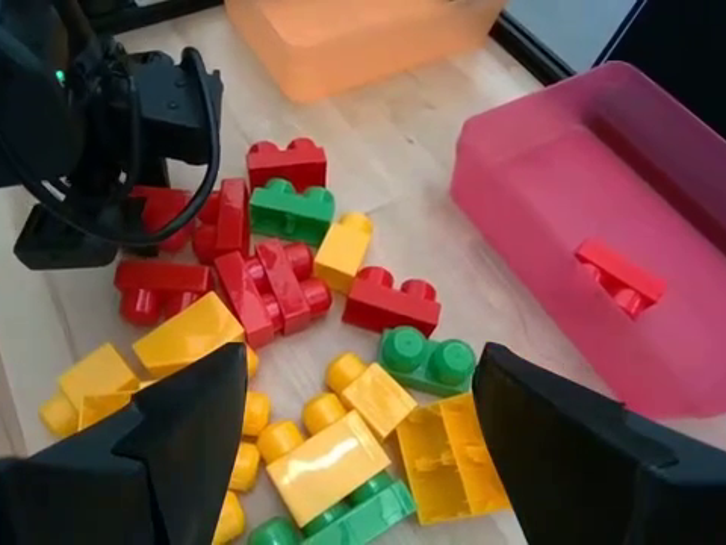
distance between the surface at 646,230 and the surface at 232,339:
354mm.
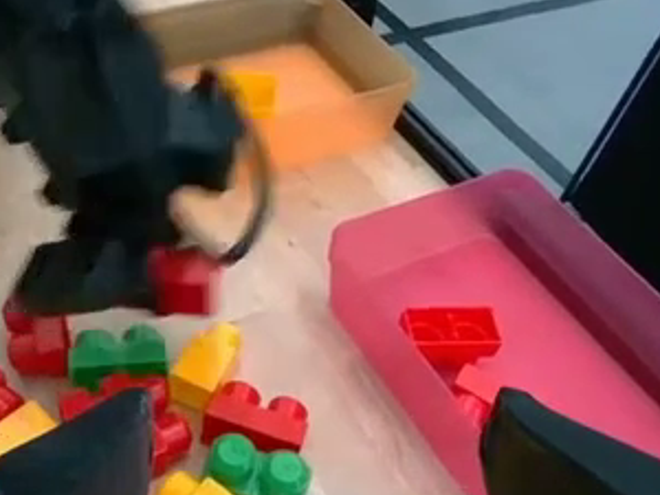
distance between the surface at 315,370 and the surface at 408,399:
67mm.
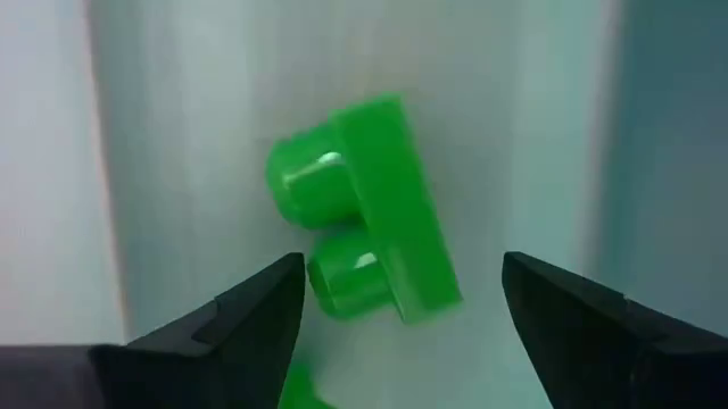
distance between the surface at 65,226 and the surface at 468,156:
135mm.
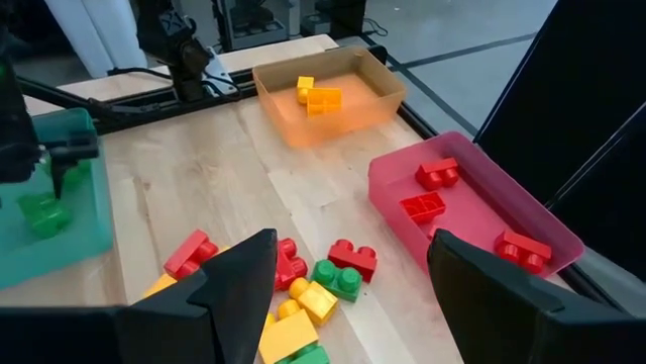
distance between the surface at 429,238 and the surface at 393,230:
62mm.
